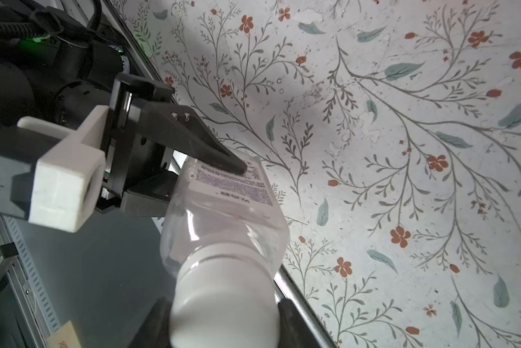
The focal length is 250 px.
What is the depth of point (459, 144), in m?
0.23
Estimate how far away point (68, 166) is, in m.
0.11
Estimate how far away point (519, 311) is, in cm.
21.5
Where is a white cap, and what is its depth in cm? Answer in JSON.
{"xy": [223, 314], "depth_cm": 7.9}
